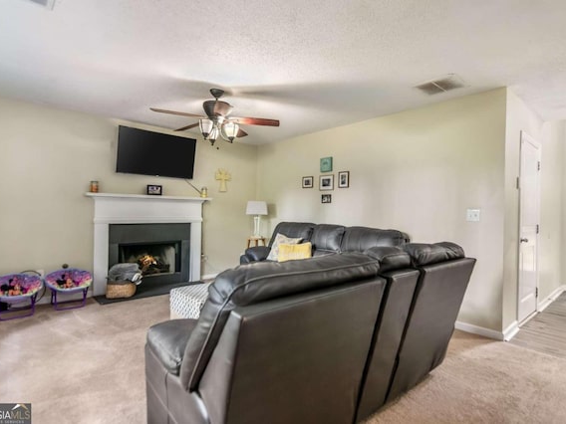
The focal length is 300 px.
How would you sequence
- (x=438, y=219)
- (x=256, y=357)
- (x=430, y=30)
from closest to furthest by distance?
1. (x=256, y=357)
2. (x=430, y=30)
3. (x=438, y=219)

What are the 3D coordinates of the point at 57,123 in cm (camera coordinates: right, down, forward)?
(-280, -109, 381)

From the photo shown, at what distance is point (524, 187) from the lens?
10.4 ft

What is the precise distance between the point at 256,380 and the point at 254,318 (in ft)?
0.89

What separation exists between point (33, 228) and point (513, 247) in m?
5.32

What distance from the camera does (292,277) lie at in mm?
1126

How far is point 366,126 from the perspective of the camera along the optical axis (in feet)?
13.3

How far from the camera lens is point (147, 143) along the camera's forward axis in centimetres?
435

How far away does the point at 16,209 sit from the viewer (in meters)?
3.57

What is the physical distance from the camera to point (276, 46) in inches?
87.7

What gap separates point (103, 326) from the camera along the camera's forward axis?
9.96 ft

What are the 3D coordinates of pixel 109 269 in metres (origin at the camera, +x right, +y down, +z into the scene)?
(-2.38, 0.78, 4.19)

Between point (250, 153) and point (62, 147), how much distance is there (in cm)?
287

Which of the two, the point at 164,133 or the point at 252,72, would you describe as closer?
the point at 252,72

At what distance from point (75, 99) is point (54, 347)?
8.54ft

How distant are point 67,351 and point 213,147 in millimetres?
3549

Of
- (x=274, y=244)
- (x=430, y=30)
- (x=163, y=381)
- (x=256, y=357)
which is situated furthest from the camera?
(x=274, y=244)

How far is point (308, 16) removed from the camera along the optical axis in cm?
187

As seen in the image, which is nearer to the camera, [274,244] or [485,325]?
[485,325]

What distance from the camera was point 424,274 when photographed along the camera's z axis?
5.37ft

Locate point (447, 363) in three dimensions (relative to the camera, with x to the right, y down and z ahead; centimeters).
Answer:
(129, 119, 236)

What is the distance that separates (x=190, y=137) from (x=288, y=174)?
5.52 feet

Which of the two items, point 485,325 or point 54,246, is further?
point 54,246
